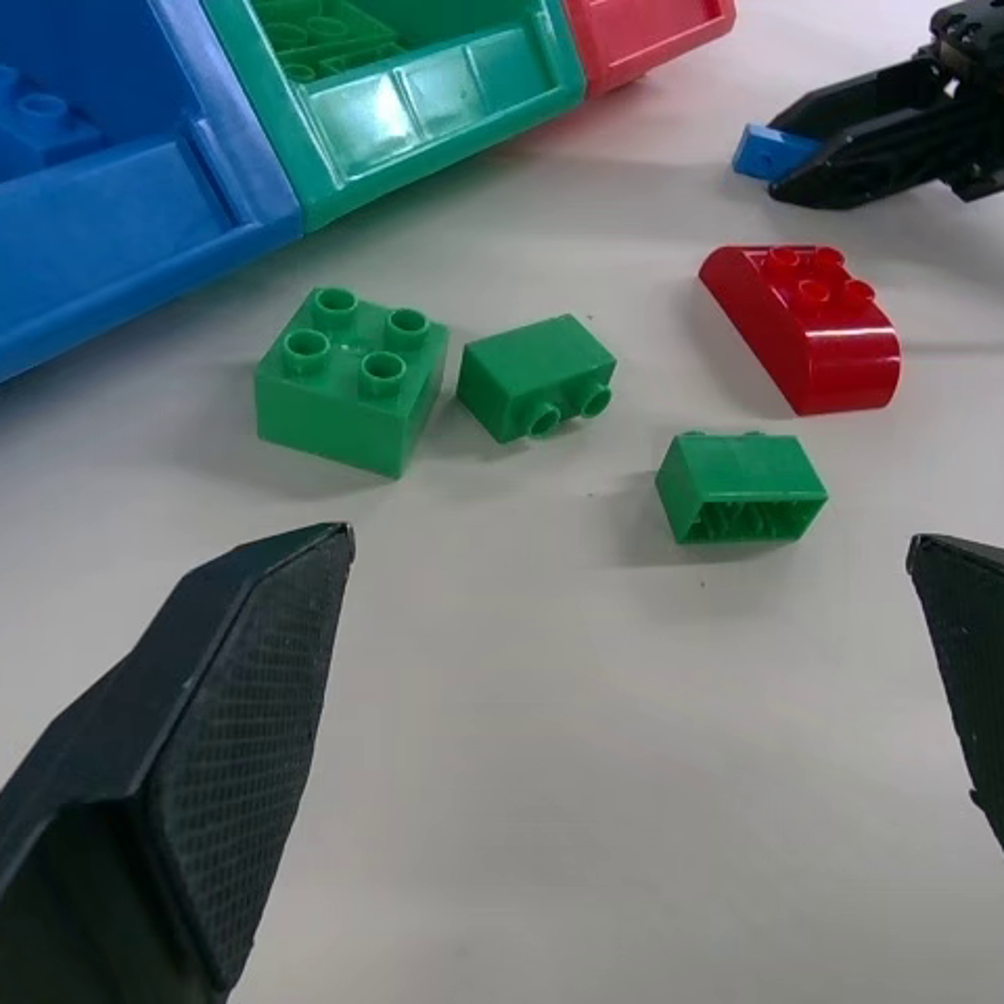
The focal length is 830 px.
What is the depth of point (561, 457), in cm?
18.6
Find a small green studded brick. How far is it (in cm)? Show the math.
Position in the image: (731, 490)
Opposite edges: (657, 488), (825, 488)
Size in pixels = 825 - 657 = 168 px
Actual size ~ 3.5 cm
Distance = focal length * actual size / size in pixels = 830 * 3.5 / 168 = 17.3 cm
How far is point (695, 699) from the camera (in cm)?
15.2
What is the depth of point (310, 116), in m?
0.173
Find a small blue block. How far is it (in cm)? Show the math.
Position in the image: (768, 155)
Opposite edges: (739, 146), (801, 164)
Size in pixels = sqrt((801 - 739)**2 + (164 - 146)**2) = 65 px
Actual size ~ 2.3 cm
Distance = focal length * actual size / size in pixels = 830 * 2.3 / 65 = 29.4 cm
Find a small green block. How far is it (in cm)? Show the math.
Position in the image: (350, 375)
Opposite edges: (324, 457), (371, 303)
Size in pixels = sqrt((371 - 324)**2 + (457 - 303)**2) = 161 px
Actual size ~ 3.5 cm
Distance = focal length * actual size / size in pixels = 830 * 3.5 / 161 = 18.0 cm
